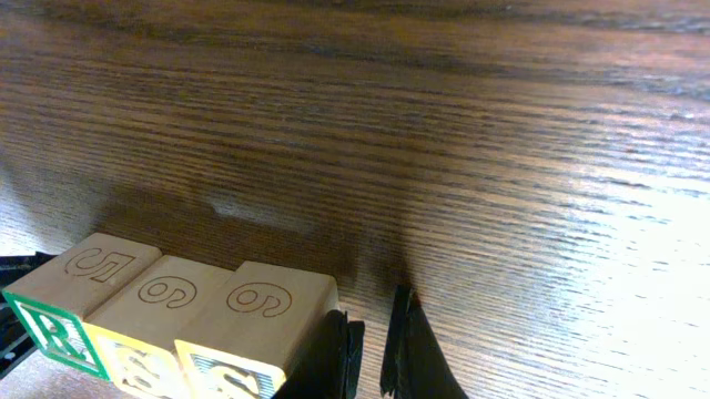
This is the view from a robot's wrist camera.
### Compute the depth of the point at (560, 201) in camera coordinates. Answer in inches. Answer in JSON.
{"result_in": 2.8}

### how far between the point at (506, 282) and the point at (614, 177)
Answer in inches. Answer in JSON.
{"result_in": 1.2}

### Tell me the distance from the camera to the point at (335, 207). Answer in inches. Answer in JSON.
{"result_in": 3.5}

### please estimate depth for the point at (614, 177)
Answer in inches. Answer in JSON.
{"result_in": 2.6}

### How far from the camera would you say the point at (161, 134) is in inches? Answer in JSON.
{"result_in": 3.8}

### Find the distance between the point at (506, 282) and the camera. Answer in inches. Answer in JSON.
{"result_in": 3.3}

